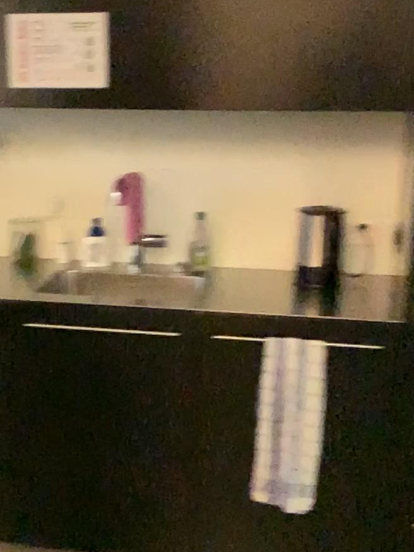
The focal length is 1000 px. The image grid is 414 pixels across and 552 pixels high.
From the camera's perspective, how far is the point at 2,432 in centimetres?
297

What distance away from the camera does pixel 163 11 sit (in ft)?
9.55

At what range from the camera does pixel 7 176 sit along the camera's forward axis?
11.2ft

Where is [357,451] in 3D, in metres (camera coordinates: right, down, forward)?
(0.42, 0.49, 2.86)

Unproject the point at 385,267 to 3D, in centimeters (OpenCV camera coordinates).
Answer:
(58, -3, 332)

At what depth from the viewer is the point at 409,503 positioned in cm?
287

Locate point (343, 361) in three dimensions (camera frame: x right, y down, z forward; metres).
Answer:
(0.37, 0.24, 2.81)

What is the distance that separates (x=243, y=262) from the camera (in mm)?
3412

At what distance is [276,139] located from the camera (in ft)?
10.9

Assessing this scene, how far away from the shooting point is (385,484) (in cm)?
287

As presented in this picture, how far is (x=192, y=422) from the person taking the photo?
9.48 feet

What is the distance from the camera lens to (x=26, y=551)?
3.06m

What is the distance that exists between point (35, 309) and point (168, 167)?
2.47 ft
